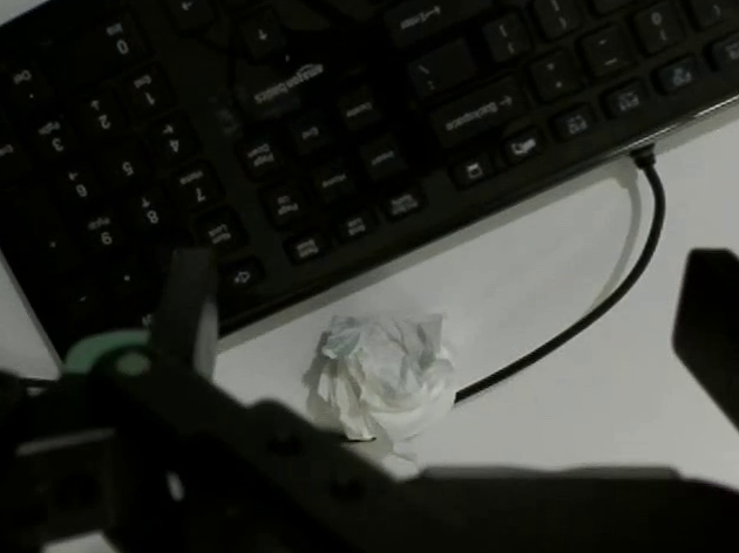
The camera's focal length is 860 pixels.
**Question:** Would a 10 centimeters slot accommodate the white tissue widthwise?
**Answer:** yes

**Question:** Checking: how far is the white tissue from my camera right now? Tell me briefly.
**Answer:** Approximately 31.1 centimeters.

